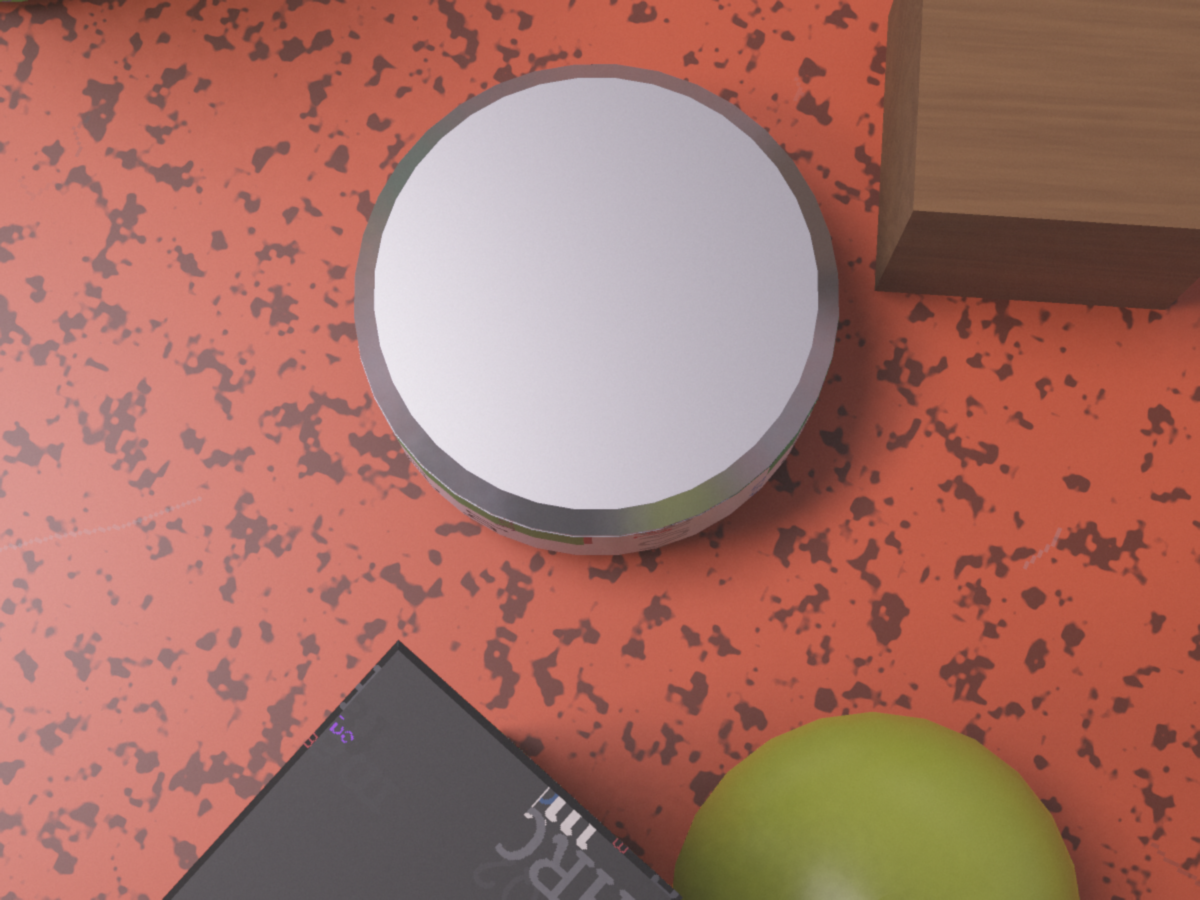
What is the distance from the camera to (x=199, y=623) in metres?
0.407

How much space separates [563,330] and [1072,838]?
131mm

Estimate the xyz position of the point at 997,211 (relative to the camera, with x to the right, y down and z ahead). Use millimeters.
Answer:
(65, -39, 362)

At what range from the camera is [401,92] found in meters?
0.424

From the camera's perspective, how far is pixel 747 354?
0.379m

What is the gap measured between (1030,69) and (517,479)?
11.0 centimetres

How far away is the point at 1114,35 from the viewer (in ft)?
1.206

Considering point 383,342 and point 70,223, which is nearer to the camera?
point 383,342

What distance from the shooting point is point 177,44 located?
1.397ft

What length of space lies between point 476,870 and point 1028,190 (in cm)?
19.1

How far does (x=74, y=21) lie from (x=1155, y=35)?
204 millimetres

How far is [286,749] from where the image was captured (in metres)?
0.403

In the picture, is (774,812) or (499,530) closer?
(774,812)

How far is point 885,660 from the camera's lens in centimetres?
40.5

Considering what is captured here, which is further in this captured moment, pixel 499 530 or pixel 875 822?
pixel 499 530

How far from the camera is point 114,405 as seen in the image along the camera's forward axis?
0.414 metres

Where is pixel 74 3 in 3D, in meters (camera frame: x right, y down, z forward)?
(-0.102, -0.087, 0.427)
